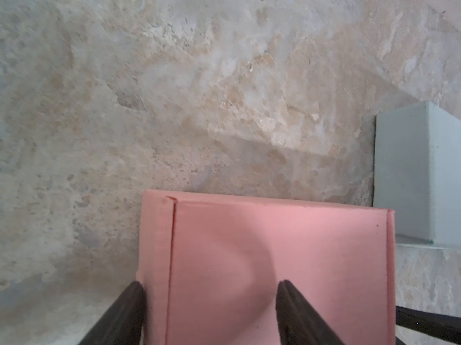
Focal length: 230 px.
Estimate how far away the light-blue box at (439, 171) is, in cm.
17.2
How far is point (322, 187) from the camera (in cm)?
18.1
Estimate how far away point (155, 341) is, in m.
0.08
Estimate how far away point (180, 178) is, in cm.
13.0
